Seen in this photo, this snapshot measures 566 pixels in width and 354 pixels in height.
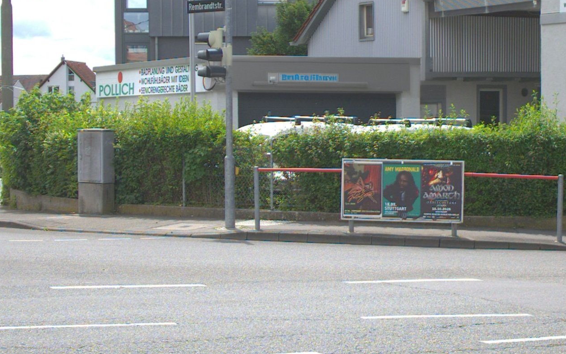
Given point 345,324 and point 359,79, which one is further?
point 359,79

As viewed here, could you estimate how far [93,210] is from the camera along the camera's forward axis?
28773 mm

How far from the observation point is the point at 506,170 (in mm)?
24357

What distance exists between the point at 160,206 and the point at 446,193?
667 cm

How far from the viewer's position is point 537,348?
10942mm

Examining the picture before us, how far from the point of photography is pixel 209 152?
26848mm

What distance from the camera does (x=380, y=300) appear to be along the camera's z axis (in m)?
13.7

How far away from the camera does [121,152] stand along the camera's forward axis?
1116 inches

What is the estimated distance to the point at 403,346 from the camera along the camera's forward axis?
10.8 m

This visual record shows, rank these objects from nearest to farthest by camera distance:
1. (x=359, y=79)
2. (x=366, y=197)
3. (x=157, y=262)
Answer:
(x=157, y=262) < (x=366, y=197) < (x=359, y=79)

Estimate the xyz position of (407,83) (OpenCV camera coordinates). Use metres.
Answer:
(2.97, -2.20, 36.76)

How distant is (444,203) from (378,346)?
1244cm

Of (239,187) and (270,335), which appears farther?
(239,187)

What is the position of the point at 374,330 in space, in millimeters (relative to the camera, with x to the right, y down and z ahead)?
(691, 1149, 11629)

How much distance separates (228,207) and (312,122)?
3736 millimetres

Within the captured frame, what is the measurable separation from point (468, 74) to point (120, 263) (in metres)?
20.6

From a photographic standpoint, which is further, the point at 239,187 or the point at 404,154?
the point at 239,187

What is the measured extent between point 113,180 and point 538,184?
325 inches

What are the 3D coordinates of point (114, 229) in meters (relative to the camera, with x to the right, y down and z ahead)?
(-2.78, 0.86, 25.45)

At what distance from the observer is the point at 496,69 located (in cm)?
3793

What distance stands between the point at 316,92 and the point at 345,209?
419 inches

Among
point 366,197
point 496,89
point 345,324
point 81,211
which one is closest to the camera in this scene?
point 345,324

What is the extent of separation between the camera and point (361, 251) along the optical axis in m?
21.1
